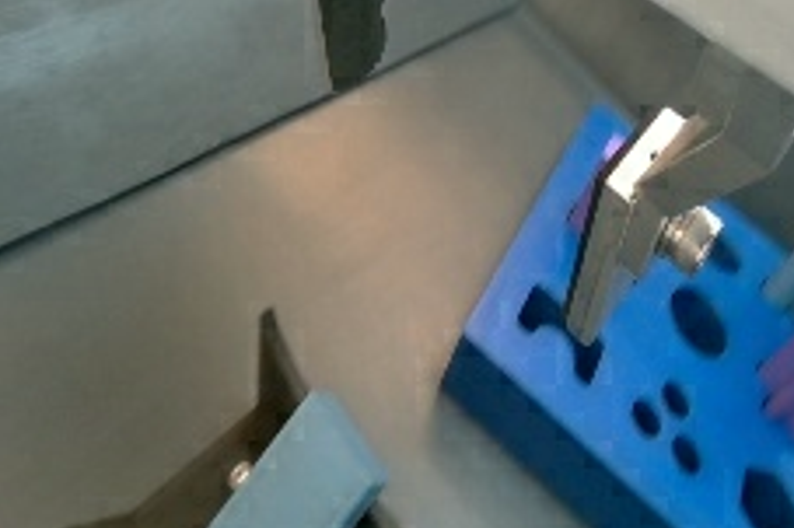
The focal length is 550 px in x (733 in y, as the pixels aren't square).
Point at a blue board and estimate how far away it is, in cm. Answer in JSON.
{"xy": [669, 452], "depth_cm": 30.9}
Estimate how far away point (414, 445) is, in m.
0.324
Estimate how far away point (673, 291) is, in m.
0.373
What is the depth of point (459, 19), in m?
0.528
